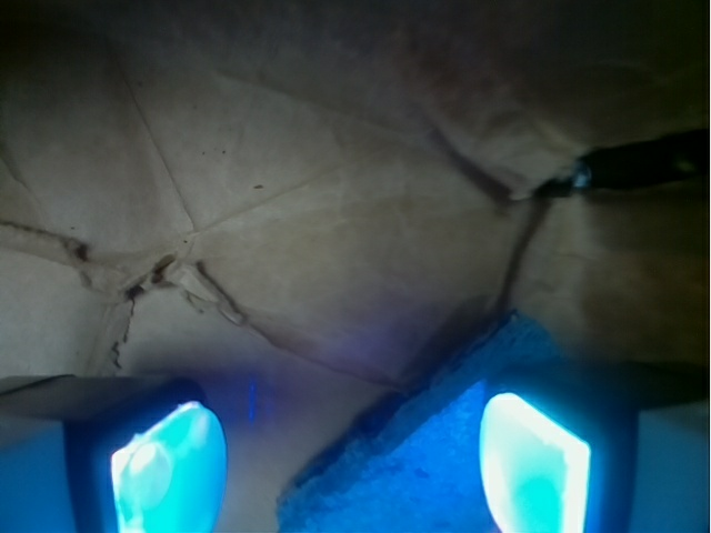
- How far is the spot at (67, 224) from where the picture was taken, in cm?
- 7.8cm
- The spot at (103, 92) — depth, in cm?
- 8.1cm
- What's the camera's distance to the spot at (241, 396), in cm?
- 8.4cm
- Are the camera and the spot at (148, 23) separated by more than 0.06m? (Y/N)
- Y
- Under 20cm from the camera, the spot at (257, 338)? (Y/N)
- Y
